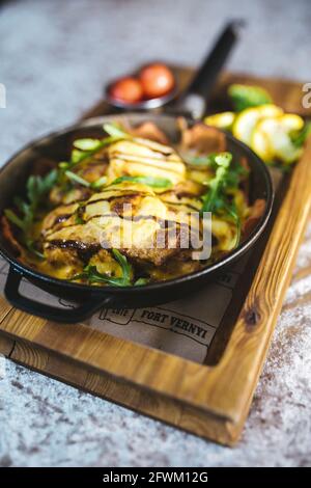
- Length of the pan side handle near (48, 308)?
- 2.1 inches
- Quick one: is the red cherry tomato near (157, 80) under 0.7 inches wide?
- No
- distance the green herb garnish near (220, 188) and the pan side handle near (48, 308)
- 6.6 inches
